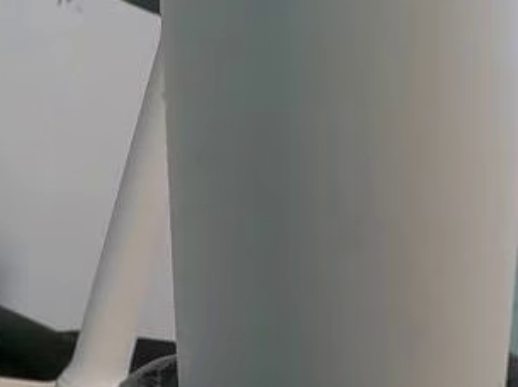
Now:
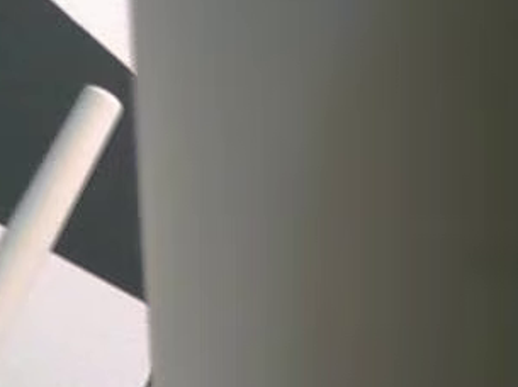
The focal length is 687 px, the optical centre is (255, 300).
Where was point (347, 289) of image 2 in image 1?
out of view
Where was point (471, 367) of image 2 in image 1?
out of view
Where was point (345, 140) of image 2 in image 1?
out of view
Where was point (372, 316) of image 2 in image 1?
out of view
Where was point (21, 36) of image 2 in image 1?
out of view
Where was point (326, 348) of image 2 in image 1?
out of view
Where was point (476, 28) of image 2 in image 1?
out of view
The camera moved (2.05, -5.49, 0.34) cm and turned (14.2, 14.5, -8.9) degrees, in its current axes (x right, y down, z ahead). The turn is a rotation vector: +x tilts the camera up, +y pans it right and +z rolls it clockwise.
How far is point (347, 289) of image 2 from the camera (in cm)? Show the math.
Match in image 1: out of view, so can't triangulate
Depth by eye ≈ 5.0 cm
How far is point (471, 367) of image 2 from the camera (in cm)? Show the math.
Match in image 1: out of view, so can't triangulate
Depth by eye ≈ 4.9 cm
